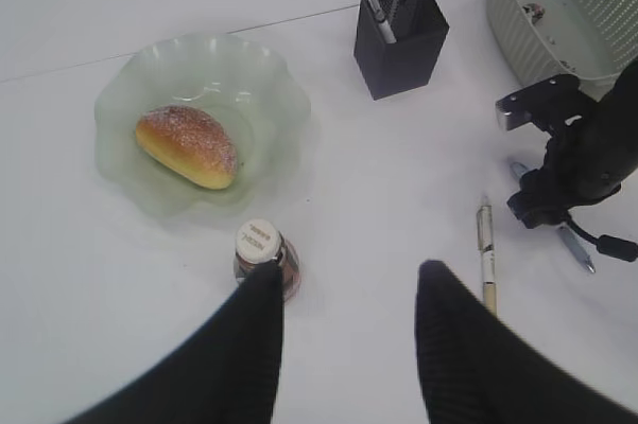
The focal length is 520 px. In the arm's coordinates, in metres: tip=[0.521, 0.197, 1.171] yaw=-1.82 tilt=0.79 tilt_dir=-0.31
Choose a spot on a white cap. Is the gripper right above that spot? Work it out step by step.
White cap: at (258, 237)
Going straight down, the gripper lands at: (315, 371)
Offset right in the picture ≈ -0.047 m
Offset up in the picture ≈ 0.082 m
Picture right, in the arm's axes = (cos(yaw), sin(yaw)) = (cos(-1.82), sin(-1.82)) = (-0.247, -0.969)
Picture up, in the arm's axes = (-sin(yaw), cos(yaw)) = (0.969, -0.247)
Move = offset right × picture right + offset up × picture up = -0.047 × (-0.247, -0.969) + 0.082 × (0.969, -0.247) = (0.091, 0.025) m
Goal = tip + move = (0.521, 0.197) + (0.091, 0.025) = (0.612, 0.222) m
Distance to move = √(0.091² + 0.025²) = 0.094 m
Lined up (within 0.02 m)? 0.094 ≥ 0.02, so no
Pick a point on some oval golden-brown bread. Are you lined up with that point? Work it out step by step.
Oval golden-brown bread: at (180, 136)
Going straight down, the gripper lands at: (315, 371)
Offset right in the picture ≈ -0.140 m
Offset up in the picture ≈ 0.212 m
Picture right, in the arm's axes = (cos(yaw), sin(yaw)) = (cos(-1.82), sin(-1.82)) = (-0.247, -0.969)
Picture up, in the arm's axes = (-sin(yaw), cos(yaw)) = (0.969, -0.247)
Move = offset right × picture right + offset up × picture up = -0.140 × (-0.247, -0.969) + 0.212 × (0.969, -0.247) = (0.240, 0.083) m
Goal = tip + move = (0.521, 0.197) + (0.240, 0.083) = (0.761, 0.280) m
Distance to move = √(0.240² + 0.083²) = 0.254 m
Lined up (within 0.02 m)? 0.254 ≥ 0.02, so no
